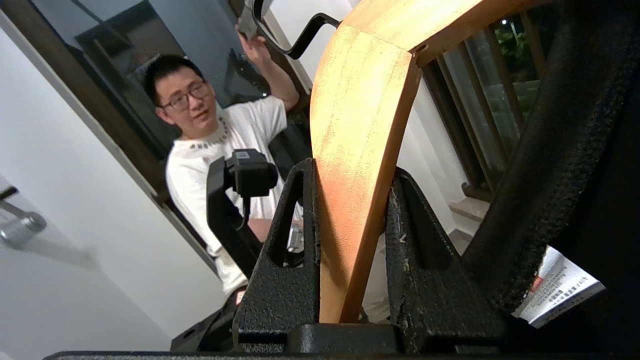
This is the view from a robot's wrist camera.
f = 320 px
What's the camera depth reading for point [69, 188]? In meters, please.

Roughly 1.129 meters.

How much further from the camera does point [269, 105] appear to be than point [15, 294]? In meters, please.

Estimated 0.369 meters.

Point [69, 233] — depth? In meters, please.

It's 1.154 meters away.

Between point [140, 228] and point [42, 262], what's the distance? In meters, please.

Somewhere around 0.304 meters.

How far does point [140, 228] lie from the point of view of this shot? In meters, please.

Estimated at 1.239 meters.

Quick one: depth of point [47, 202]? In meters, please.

I'd estimate 1.111 meters.

